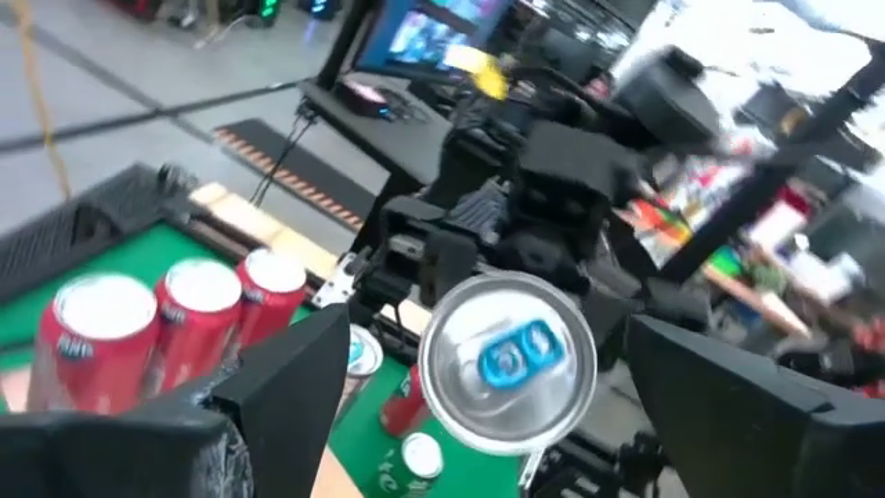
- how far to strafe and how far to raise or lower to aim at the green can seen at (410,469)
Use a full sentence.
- You point straight at the green can seen at (410,469) after moving 2.0 inches to the left and 13.3 inches down.
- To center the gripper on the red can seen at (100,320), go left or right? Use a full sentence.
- With respect to the fingers, the red can seen at (100,320) is located on the left.
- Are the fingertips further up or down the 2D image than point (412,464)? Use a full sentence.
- In the 2D image, the fingertips appear further up.
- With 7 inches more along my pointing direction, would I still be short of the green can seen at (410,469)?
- yes
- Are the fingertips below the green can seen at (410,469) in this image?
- No.
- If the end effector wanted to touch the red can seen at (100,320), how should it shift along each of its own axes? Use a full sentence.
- Using the gripper's own axes, the move from the fingertips to the red can seen at (100,320) is 9.2 inches to the left, 3.2 inches down and 6.1 inches forward.
